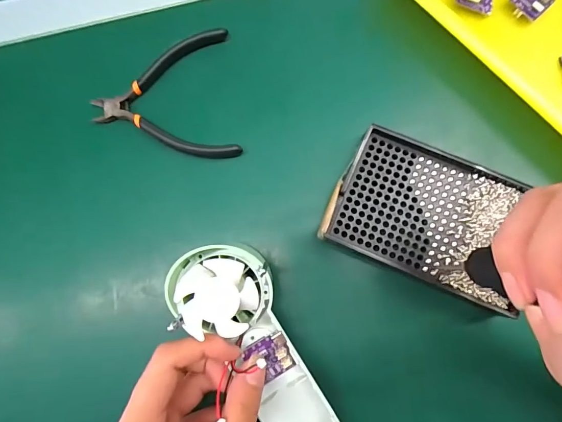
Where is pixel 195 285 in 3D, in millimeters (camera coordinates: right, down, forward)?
(-51, 44, 210)

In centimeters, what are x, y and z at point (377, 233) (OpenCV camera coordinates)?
(6.9, 1.6, 24.6)

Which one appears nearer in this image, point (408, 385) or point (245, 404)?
point (245, 404)

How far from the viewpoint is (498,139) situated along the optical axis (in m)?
0.270

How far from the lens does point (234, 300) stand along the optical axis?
21.0cm

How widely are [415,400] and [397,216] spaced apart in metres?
0.138

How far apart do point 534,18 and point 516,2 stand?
19 millimetres

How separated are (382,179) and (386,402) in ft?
0.541

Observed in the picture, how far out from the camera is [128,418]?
0.185m

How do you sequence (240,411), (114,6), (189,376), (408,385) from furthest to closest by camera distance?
(114,6)
(408,385)
(189,376)
(240,411)

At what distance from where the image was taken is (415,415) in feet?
0.835

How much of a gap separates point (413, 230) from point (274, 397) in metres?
0.147

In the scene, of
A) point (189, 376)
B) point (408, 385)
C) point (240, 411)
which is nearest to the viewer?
point (240, 411)

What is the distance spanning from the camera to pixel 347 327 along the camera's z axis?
27.3cm

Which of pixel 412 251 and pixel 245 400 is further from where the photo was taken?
pixel 412 251

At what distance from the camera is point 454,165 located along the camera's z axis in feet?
0.818

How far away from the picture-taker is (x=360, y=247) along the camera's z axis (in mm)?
245

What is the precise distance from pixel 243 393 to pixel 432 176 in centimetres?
19.0

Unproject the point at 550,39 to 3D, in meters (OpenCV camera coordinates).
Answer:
(0.210, -0.134, 0.269)

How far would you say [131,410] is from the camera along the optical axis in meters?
0.187

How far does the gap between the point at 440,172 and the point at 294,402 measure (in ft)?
0.624

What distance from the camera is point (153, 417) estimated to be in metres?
0.187

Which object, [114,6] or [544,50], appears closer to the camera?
[544,50]
